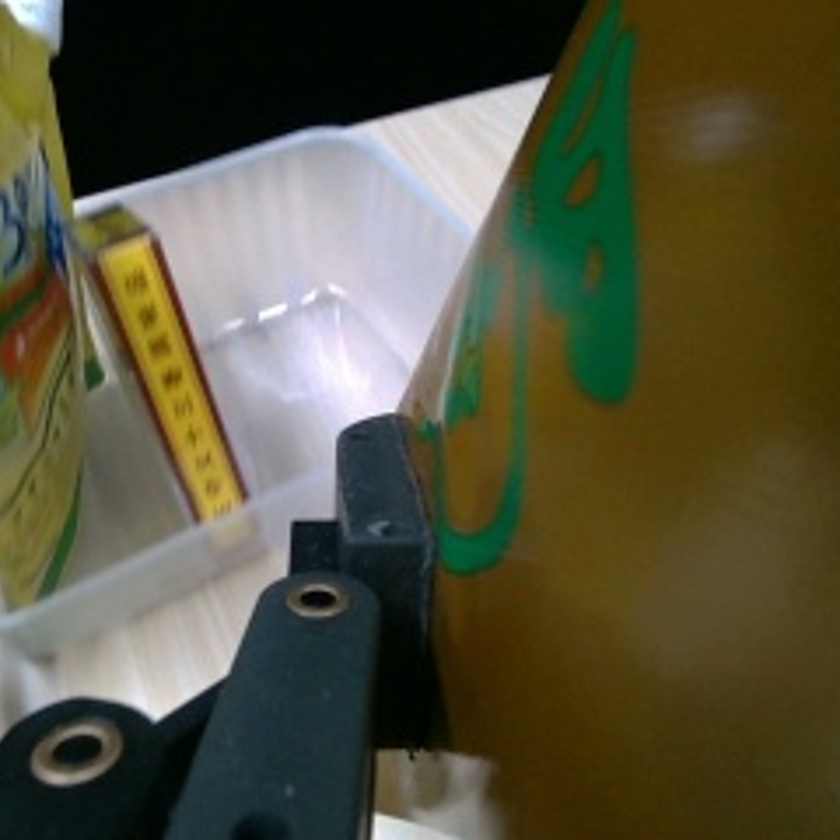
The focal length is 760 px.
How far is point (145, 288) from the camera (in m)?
0.24
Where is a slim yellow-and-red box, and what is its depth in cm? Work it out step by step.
Pixel: (166, 362)
Edges: (138, 373), (194, 353)
Span in the image = √((194 − 138)² + (373 − 353)²) = 59 px
Actual span ≈ 2.0 cm
Depth = focal length × actual span ÷ span in the image = 760 × 2.0 ÷ 59 = 25.8 cm
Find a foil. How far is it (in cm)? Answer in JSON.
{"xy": [782, 435], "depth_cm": 4.1}
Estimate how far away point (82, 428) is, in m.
0.30
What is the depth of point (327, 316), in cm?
40.3
